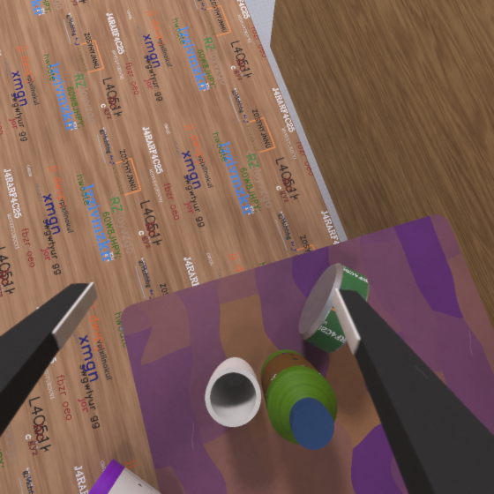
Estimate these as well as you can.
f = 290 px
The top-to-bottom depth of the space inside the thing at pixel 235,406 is 7 centimeters.
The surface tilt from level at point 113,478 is 65 degrees.
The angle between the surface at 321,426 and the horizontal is 0 degrees.
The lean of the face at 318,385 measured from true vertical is 35 degrees.
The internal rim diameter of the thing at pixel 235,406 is 4 centimeters.
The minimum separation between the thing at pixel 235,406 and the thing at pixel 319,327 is 6 centimeters.
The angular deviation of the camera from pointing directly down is 9 degrees.
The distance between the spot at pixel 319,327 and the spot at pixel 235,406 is 11 centimeters.
